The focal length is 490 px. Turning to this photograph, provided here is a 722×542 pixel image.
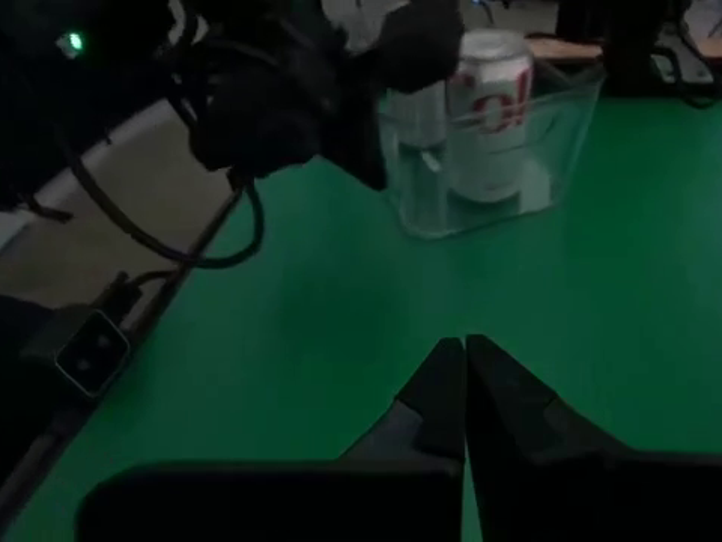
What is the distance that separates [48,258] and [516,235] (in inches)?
80.52

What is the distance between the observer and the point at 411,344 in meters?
0.319

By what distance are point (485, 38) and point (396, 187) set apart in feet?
0.434

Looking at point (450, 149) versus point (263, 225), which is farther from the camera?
point (263, 225)

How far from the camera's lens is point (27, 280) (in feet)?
6.132

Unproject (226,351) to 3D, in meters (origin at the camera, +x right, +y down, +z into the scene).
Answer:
(-0.089, 0.054, 0.337)

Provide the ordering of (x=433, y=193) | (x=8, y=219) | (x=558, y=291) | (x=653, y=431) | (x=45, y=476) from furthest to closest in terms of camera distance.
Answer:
(x=8, y=219) > (x=433, y=193) > (x=558, y=291) > (x=45, y=476) > (x=653, y=431)

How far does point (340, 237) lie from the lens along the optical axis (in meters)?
0.408

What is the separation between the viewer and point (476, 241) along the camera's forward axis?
38.2 centimetres

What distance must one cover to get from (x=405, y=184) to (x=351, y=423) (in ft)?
0.613

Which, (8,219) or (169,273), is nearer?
(169,273)

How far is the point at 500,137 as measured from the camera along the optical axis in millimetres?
348

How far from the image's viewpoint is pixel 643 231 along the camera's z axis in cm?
36.3

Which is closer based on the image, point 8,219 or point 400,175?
point 400,175

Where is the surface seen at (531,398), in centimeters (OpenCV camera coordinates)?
(2.6, 1.9, 7.3)

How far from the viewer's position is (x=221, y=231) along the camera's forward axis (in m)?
0.436

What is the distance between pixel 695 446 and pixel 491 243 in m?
0.193

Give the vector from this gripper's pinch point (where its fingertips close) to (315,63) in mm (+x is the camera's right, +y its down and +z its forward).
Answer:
(-44, -129, 156)

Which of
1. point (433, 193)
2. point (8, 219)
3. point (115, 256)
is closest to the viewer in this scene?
point (433, 193)

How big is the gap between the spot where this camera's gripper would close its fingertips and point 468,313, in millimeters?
229

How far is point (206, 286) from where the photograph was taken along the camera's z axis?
387 mm

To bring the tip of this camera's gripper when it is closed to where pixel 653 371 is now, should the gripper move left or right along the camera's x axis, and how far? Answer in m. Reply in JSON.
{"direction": "right", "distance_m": 0.153}

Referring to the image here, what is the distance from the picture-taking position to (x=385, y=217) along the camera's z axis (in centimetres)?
41.9

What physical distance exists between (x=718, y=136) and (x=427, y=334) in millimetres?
366

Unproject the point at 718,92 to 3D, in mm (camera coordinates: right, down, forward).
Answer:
(378, -190, 488)

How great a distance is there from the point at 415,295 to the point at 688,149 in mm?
308

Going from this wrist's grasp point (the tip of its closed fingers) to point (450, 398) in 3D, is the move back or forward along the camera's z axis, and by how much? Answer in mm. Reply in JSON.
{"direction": "back", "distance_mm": 33}
